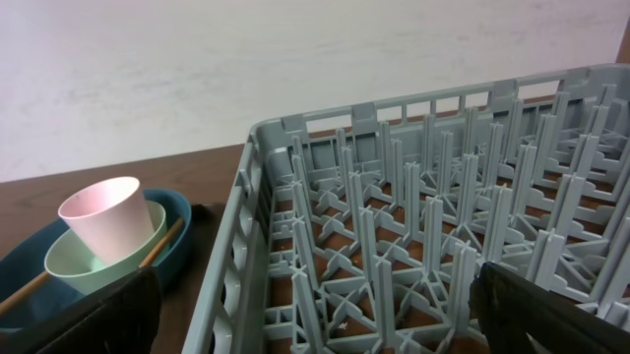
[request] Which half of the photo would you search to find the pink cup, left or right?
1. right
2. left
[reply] 2
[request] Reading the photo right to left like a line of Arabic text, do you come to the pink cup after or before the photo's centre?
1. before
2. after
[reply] 2
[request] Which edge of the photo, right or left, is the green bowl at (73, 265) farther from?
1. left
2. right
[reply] 2
